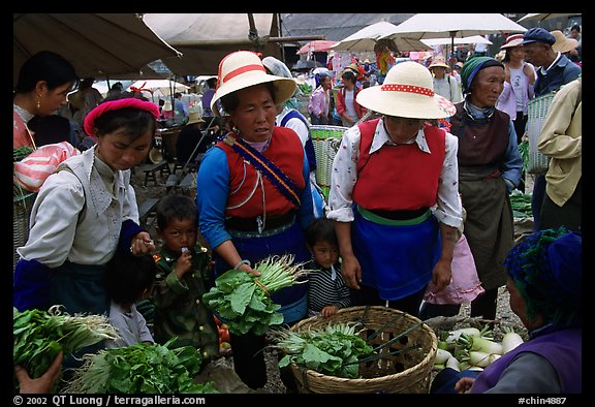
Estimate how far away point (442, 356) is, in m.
3.170
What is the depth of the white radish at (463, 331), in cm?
344.8
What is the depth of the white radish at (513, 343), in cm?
329.9
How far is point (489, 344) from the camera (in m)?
3.297
